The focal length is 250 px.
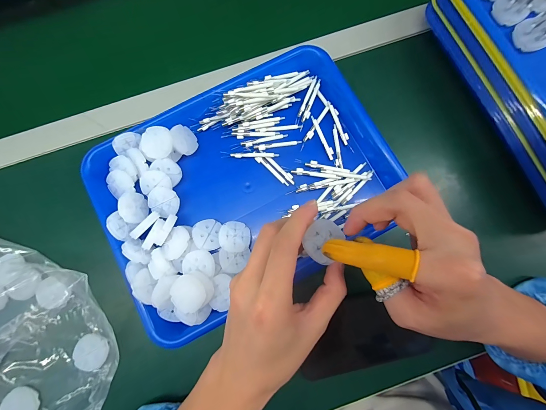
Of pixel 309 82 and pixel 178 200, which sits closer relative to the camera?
pixel 178 200

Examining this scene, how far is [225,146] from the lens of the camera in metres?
0.307

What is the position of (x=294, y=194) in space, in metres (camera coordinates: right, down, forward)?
(0.026, -0.013, 0.298)

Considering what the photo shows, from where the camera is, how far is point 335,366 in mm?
380

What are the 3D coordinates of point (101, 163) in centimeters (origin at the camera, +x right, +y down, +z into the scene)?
(-20.3, -4.8, 29.0)

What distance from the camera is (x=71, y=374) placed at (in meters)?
0.276

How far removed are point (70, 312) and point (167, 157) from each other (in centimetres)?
21.4

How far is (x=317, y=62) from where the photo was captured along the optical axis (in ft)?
1.015

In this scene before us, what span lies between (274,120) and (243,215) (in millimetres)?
127

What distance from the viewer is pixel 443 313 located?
6.24 inches

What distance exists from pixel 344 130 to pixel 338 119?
0.017m

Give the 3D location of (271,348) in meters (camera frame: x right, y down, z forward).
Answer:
(-0.001, 0.098, 0.167)

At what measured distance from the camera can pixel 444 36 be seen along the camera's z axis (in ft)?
0.989

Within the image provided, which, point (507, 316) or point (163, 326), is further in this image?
point (163, 326)

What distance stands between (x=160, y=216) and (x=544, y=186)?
0.427 metres

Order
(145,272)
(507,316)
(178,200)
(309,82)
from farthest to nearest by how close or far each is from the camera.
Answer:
(309,82)
(178,200)
(145,272)
(507,316)

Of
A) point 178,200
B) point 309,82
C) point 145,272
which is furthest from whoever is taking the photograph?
point 309,82

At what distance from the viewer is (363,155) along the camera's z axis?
30.6 cm

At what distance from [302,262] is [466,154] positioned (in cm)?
29.0

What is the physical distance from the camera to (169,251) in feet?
0.876

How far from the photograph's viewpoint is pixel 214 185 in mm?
301

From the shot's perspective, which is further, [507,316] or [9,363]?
[9,363]

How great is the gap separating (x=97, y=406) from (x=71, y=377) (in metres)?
0.044
